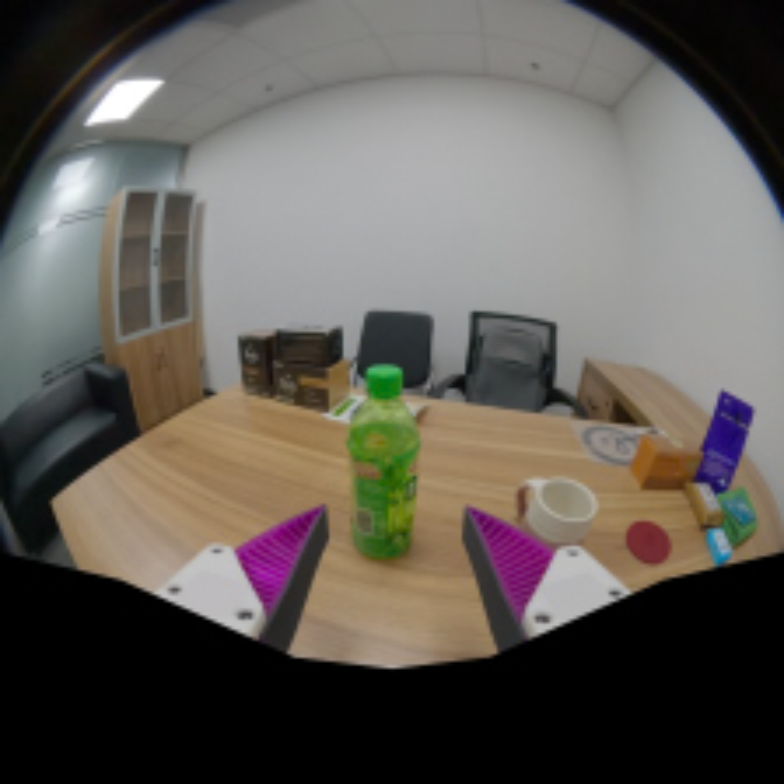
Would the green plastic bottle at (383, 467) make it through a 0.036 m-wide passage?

No

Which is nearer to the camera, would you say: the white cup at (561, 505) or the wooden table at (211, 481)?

The white cup, I think.

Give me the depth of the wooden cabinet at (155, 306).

About 190.1 cm.

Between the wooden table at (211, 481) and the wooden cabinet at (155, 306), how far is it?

Straight line: 243.0 cm.

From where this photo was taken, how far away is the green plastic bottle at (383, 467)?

I'd say 25.8 cm.

